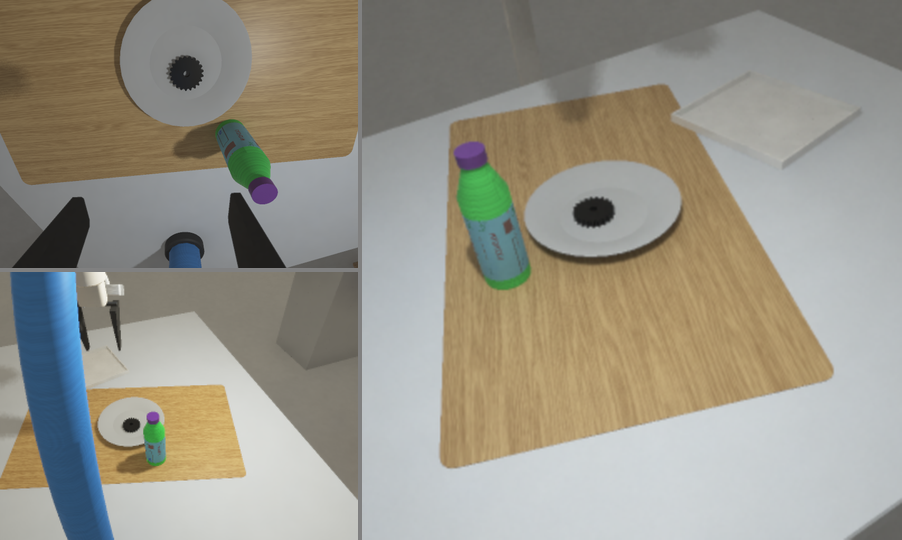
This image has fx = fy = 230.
depth from camera for the bottle at x=246, y=161
Answer in mm. Leave out the unit. 289
Camera-to-gear at x=184, y=67 range? Answer in mm. Leave out the unit. 345
which is deeper point x=188, y=148 or the plate at x=180, y=37 point x=188, y=148
What distance separates point x=202, y=217 from the camera? Answer in mm. Leave out the unit. 497
Please tell me whether point x=310, y=142 or point x=295, y=25 is farther from the camera. point x=310, y=142
What's the range from the camera to point x=9, y=127? Answer in mm. Leave out the unit. 391
